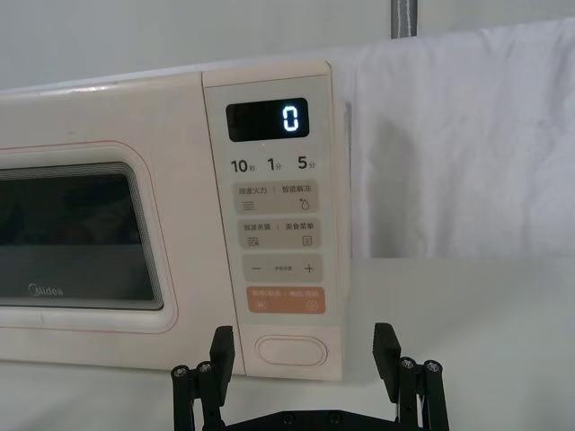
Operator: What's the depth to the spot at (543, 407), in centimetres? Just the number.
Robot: 26.1
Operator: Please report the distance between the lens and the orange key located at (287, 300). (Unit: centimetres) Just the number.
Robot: 26.1
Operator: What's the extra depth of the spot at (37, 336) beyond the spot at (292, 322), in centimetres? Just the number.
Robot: 5.2
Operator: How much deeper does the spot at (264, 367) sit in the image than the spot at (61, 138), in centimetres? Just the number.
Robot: 4.0
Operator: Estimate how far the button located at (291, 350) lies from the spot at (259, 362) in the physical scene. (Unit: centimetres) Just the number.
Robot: 3.0
